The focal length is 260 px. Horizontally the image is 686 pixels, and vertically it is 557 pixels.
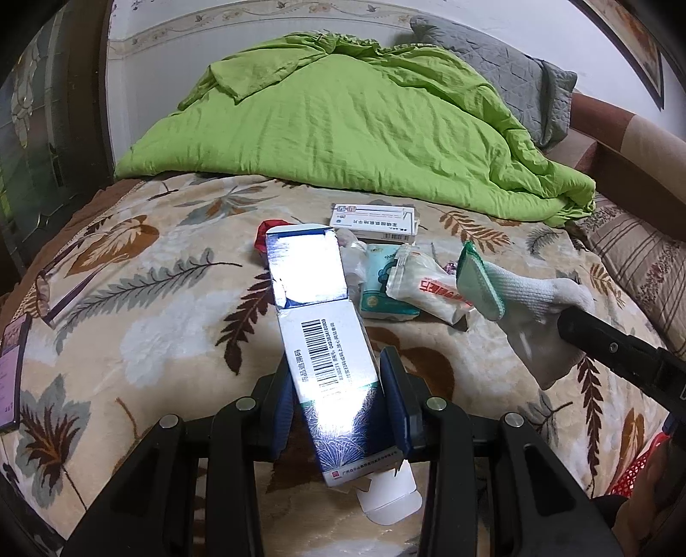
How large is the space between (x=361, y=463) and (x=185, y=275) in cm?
25.4

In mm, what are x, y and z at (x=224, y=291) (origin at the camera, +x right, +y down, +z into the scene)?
(-115, 6, 241)

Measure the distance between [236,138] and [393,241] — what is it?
38.5 cm

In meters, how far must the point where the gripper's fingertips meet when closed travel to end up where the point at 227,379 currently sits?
0.099

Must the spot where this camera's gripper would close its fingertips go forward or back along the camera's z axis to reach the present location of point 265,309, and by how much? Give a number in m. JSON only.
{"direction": "forward", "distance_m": 0.105}

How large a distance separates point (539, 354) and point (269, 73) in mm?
671

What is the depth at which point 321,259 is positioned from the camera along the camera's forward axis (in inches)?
4.63

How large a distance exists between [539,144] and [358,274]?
3.310 ft

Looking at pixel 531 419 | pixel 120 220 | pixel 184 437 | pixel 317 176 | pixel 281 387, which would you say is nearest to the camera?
pixel 184 437

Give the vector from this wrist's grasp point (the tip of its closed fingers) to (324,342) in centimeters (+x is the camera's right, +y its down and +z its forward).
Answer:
(-0.7, -1.1, -2.5)

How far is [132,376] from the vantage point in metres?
0.152

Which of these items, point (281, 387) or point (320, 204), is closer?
point (281, 387)

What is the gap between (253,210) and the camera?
14.86 inches

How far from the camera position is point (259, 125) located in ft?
1.480

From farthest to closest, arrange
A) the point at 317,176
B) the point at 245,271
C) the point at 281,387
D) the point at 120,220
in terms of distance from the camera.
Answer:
1. the point at 317,176
2. the point at 120,220
3. the point at 245,271
4. the point at 281,387

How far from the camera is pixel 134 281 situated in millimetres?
237

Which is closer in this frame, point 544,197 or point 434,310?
point 434,310

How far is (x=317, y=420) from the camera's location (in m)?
0.091

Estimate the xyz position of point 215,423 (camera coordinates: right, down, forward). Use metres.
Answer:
(-0.039, 0.042, 0.066)

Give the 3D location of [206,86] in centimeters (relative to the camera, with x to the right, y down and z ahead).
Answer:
(-36.4, -53.5, 48.6)

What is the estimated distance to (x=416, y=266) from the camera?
0.223 meters

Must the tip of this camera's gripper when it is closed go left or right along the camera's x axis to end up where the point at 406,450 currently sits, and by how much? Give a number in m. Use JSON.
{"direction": "right", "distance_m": 0.020}

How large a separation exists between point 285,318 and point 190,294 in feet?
0.579

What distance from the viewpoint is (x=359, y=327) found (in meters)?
0.112

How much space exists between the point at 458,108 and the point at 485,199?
1.038 ft

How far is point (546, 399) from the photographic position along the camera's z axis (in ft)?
0.573

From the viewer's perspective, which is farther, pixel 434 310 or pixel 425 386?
pixel 434 310
